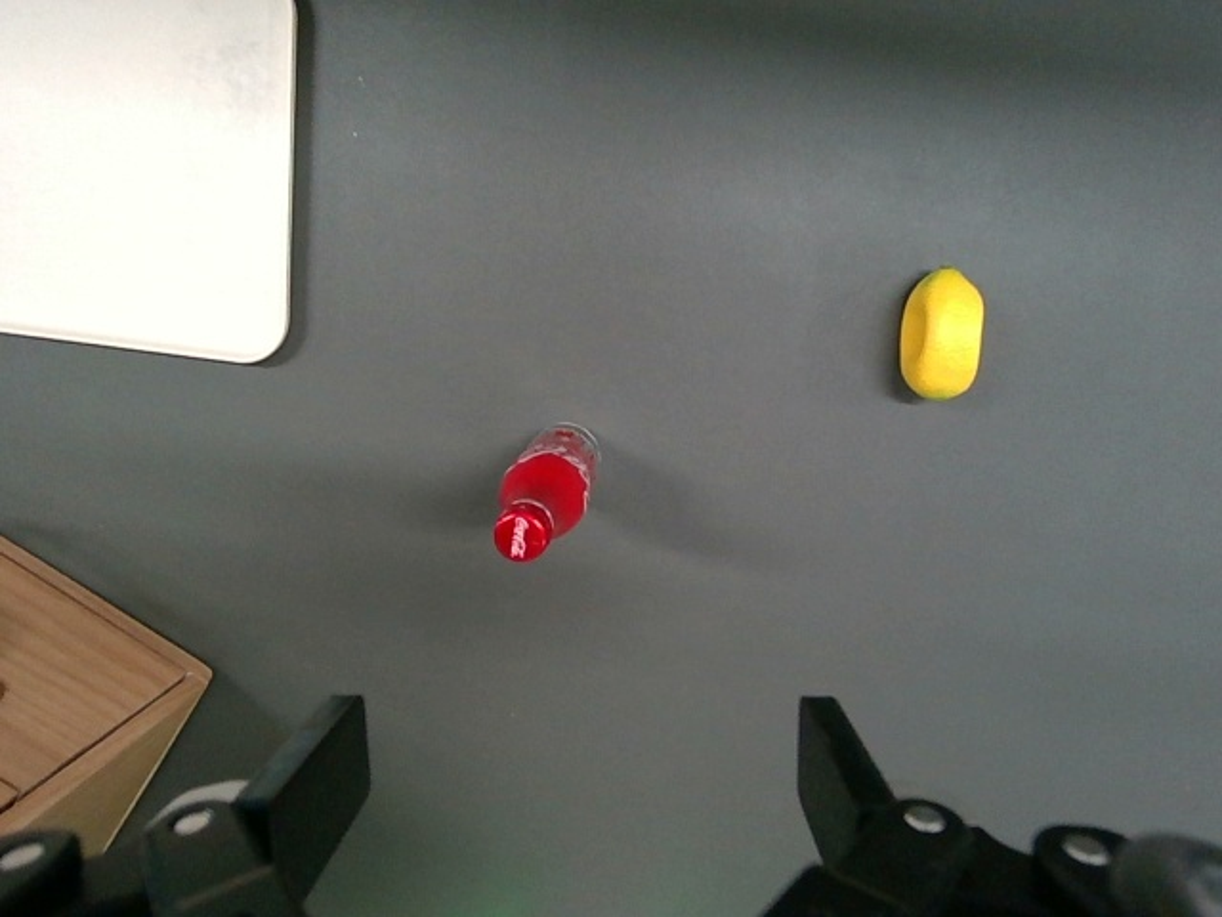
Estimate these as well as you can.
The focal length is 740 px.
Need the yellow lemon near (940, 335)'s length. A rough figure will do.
approx. 3 inches
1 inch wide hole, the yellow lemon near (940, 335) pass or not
no
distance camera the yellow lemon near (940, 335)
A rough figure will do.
approx. 19 inches
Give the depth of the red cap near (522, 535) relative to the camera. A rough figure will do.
approx. 14 inches
